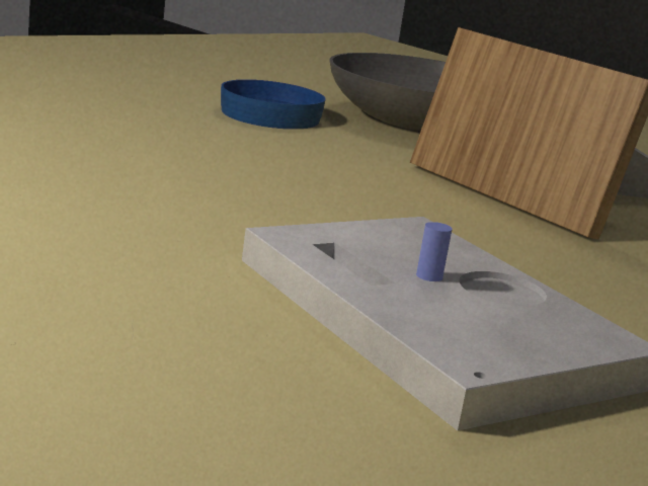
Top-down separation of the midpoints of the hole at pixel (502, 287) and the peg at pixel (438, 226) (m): 0.037
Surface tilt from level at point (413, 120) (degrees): 35
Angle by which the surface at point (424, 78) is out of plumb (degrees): 36
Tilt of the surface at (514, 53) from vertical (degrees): 15
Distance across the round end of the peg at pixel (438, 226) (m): 0.013
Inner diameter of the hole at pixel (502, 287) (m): 0.044
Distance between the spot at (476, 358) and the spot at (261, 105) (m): 0.447
